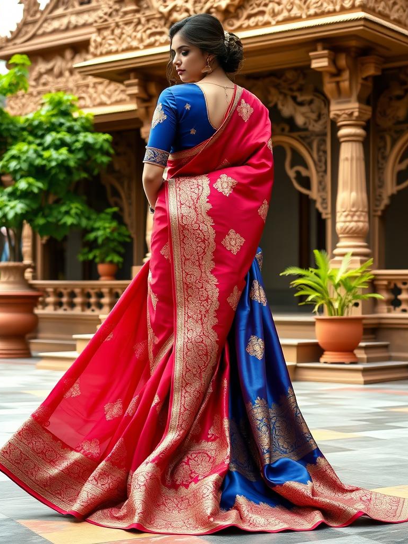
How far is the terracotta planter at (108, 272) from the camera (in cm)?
1360.9
